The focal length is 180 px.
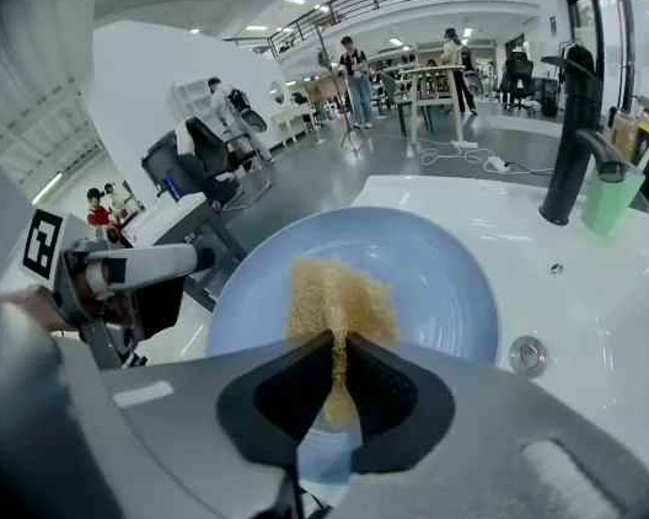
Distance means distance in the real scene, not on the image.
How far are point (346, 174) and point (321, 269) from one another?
1758mm

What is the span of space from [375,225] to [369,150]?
2.090m

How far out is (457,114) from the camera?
1145 millimetres

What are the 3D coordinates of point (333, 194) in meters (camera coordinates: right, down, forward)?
(0.073, -0.538, 1.488)

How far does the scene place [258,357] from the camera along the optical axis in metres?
0.070

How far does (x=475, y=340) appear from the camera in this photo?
99 millimetres

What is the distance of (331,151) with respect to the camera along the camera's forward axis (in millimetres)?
2241

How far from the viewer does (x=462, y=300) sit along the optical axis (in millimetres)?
119

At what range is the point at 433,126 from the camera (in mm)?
1755

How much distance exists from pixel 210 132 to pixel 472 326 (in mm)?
1974

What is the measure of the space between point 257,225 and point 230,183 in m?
0.998

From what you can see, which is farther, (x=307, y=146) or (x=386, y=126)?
(x=307, y=146)

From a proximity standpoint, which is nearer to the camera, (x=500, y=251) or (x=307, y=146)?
(x=500, y=251)

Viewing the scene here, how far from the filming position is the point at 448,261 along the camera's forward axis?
0.139 meters

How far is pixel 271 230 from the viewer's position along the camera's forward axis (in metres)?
1.465

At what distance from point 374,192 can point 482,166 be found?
142.0 centimetres

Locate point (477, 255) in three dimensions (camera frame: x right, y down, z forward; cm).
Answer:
(16.3, -0.2, 16.2)

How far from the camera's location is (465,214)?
0.651 ft

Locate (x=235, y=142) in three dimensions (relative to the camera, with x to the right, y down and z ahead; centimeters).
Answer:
(-87.2, -109.4, 149.5)

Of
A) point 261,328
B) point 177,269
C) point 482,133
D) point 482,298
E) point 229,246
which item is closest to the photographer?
point 482,298

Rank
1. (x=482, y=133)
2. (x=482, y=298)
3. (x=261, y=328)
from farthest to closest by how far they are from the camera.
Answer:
(x=482, y=133)
(x=261, y=328)
(x=482, y=298)

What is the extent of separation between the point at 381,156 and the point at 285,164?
1.484 meters

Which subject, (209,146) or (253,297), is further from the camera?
(209,146)
